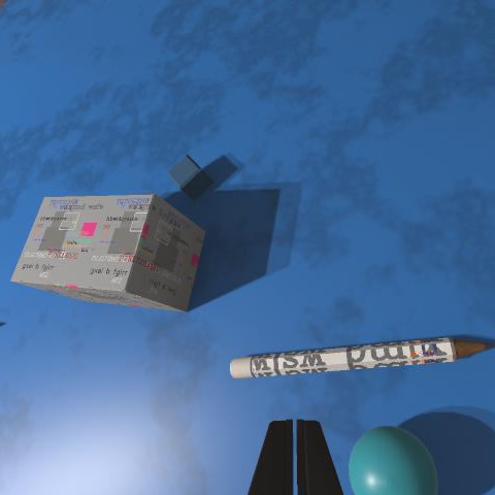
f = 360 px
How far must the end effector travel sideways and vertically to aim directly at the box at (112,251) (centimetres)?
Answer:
9.5 to the left, then 3.4 up
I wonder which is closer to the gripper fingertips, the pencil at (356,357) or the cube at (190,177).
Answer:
pencil
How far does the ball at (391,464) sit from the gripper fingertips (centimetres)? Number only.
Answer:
4.8
